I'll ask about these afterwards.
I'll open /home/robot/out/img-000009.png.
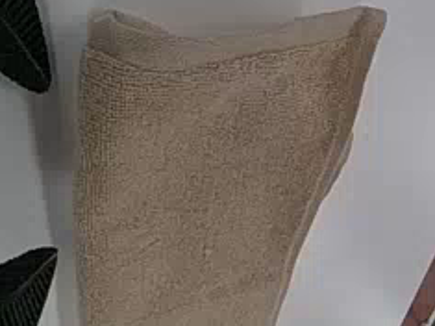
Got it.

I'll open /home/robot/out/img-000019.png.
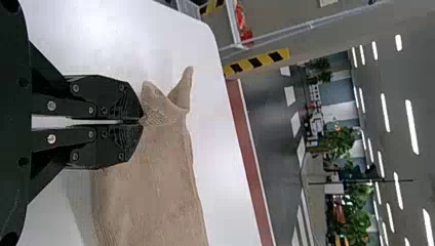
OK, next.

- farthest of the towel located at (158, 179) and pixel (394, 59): pixel (394, 59)
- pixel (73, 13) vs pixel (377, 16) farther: pixel (377, 16)
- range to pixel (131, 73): 29.2 cm
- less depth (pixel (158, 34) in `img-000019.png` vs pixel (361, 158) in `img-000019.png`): pixel (158, 34) in `img-000019.png`
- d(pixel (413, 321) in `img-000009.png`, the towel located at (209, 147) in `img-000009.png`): 354.5 cm
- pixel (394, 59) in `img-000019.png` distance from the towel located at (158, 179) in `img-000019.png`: 713.5 cm
